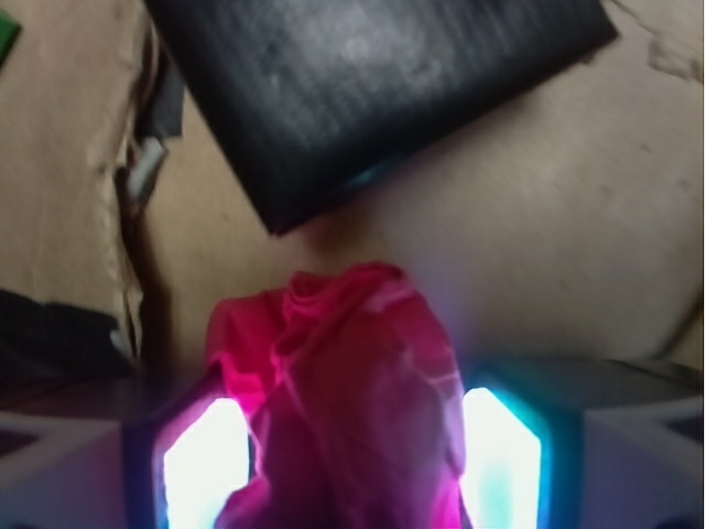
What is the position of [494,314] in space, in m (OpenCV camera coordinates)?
(0.029, 0.008, 0.066)

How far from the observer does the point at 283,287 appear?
7.0 centimetres

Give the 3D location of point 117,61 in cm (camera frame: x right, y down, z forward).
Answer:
(-3.7, -3.6, 5.9)

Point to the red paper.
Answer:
[342, 386]

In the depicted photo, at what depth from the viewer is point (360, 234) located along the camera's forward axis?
6.6cm

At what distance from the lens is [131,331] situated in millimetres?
65

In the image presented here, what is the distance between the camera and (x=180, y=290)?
0.236 ft

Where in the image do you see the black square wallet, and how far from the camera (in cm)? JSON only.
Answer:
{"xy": [375, 88], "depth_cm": 3.9}

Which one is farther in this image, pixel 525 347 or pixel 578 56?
pixel 525 347

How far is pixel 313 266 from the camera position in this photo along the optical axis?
6.8 centimetres

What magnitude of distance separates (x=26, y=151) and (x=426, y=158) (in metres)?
0.075

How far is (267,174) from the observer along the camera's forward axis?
42 millimetres

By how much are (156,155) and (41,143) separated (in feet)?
0.077

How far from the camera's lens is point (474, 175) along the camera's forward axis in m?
0.061

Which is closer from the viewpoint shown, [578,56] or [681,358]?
[578,56]

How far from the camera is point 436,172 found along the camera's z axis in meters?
0.062

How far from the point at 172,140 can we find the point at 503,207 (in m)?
0.060
